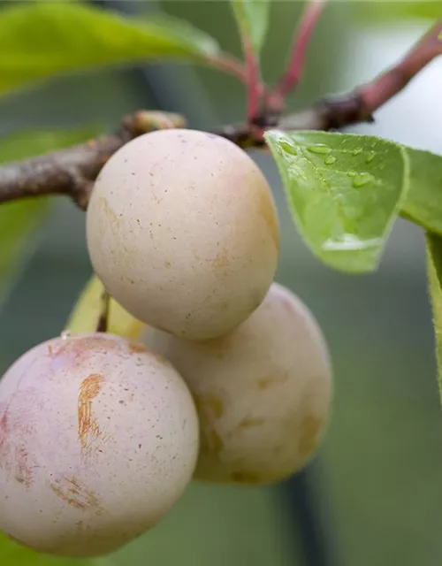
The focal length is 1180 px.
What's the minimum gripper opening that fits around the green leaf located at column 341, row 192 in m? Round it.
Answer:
0.02 meters.
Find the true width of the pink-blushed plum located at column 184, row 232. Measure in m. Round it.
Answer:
0.03 meters.
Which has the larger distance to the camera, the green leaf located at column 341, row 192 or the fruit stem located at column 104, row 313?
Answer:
The fruit stem.
